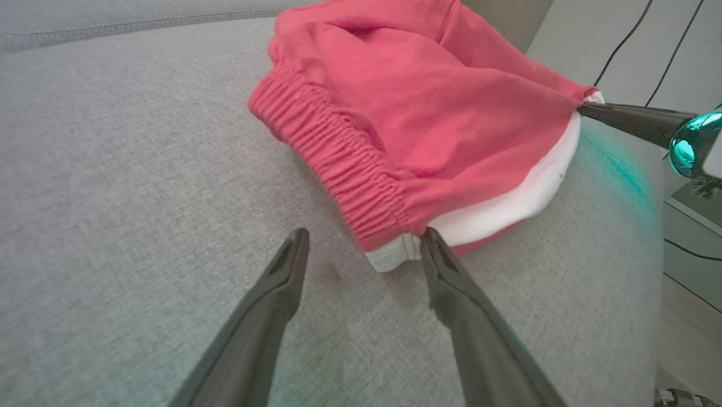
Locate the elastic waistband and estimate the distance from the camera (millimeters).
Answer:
(333, 161), 103 millimeters

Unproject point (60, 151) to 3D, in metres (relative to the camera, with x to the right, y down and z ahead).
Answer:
(-0.139, -0.024, 0.126)

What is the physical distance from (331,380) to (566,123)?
0.25 metres

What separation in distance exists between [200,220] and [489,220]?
12.7 cm

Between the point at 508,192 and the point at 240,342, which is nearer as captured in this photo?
the point at 240,342

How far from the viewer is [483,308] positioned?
0.07m

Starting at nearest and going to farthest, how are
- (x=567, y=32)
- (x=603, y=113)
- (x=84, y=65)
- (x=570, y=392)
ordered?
(x=570, y=392) < (x=84, y=65) < (x=603, y=113) < (x=567, y=32)

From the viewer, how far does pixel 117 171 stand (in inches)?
4.86

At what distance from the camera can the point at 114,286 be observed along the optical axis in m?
0.09

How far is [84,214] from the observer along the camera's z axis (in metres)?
0.11

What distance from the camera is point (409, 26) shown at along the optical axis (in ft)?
0.55

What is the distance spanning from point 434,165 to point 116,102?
0.18 metres

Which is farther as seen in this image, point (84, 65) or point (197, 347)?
point (84, 65)

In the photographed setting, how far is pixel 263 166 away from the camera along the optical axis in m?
0.14

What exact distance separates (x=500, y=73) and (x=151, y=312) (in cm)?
19.8

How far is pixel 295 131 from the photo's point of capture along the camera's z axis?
0.10 m

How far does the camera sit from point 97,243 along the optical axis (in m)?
0.10

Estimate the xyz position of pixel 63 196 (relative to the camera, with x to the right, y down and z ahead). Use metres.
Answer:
(-0.120, -0.003, 0.110)
